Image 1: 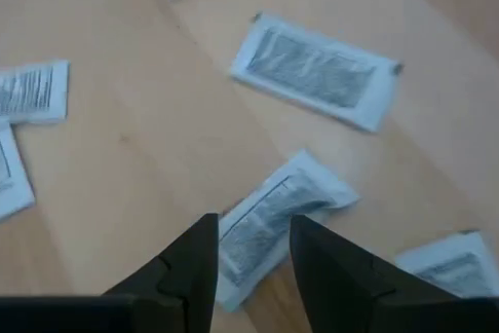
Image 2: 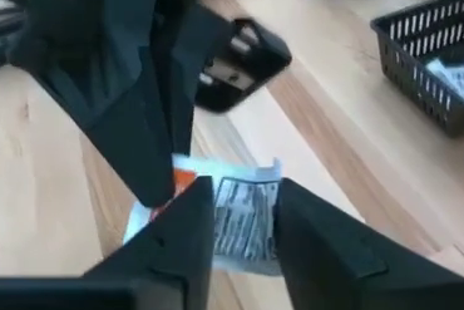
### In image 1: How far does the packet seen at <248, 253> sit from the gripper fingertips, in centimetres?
1.7 cm

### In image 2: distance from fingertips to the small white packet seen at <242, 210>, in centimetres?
0.6 cm

